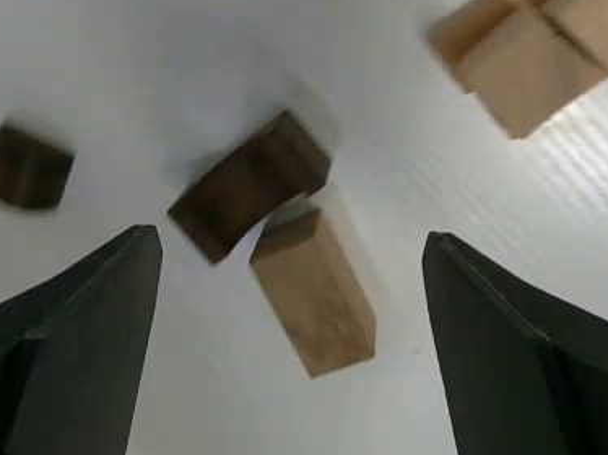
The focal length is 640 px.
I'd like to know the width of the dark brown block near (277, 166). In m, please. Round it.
0.03m
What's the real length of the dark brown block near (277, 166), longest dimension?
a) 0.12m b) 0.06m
b
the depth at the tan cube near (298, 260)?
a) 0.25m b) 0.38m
a
